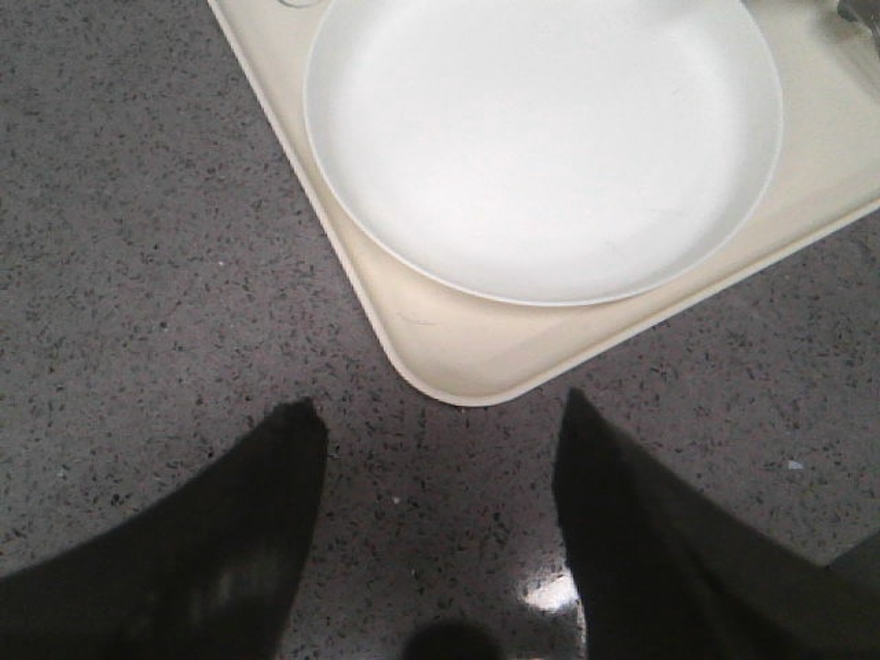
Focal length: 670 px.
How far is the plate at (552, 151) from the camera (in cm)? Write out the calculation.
Physical size ≈ 17.6 cm
Opposite edges: (314, 152), (778, 152)
Apparent size = 778 - 314 = 464 px
Depth = focal length × physical size / apparent size = 670 × 17.6 / 464 = 25.4 cm
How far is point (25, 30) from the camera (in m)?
0.30
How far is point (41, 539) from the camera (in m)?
0.22
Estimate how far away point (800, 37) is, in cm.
29.5
